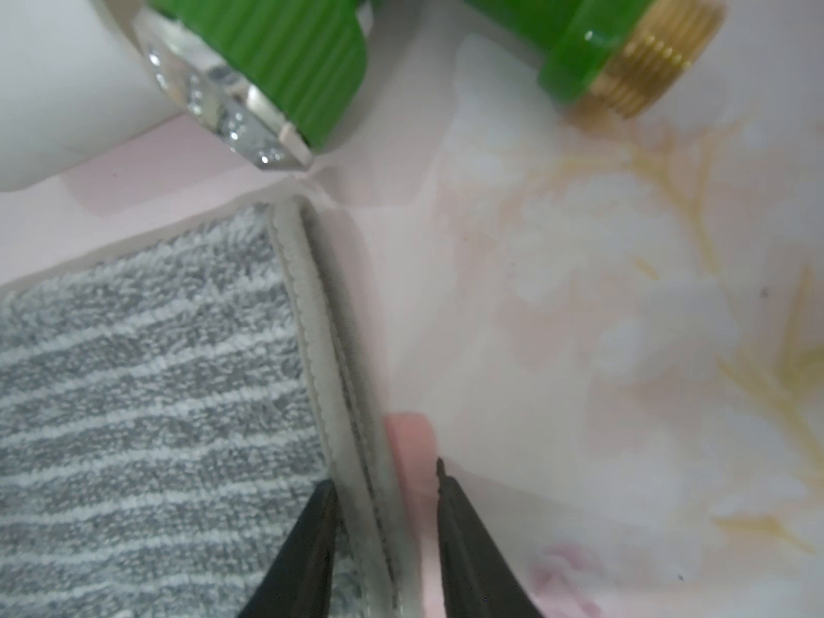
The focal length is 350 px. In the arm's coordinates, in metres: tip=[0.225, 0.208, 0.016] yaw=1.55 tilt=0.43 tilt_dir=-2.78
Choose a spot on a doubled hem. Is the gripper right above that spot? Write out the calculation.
Doubled hem: pixel (321, 375)
Where the gripper would land: (386, 495)
Offset right in the picture ≈ -0.016 m
Offset up in the picture ≈ 0.034 m
Picture right, in the arm's axes = (cos(yaw), sin(yaw)) = (cos(1.55), sin(1.55)) = (0.021, 1.000)
Picture up, in the arm's axes = (-sin(yaw), cos(yaw)) = (-1.000, 0.021)
Move = offset right · picture right + offset up · picture up = -0.016 · (0.021, 1.000) + 0.034 · (-1.000, 0.021) = (-0.034, -0.015) m
Goal = tip + move = (0.225, 0.208) + (-0.034, -0.015) = (0.191, 0.193) m
Distance to move = √((-0.034)² + (-0.015)²) = 0.037 m
Lined up (within 0.02 m)? 0.037 ≥ 0.02, so no
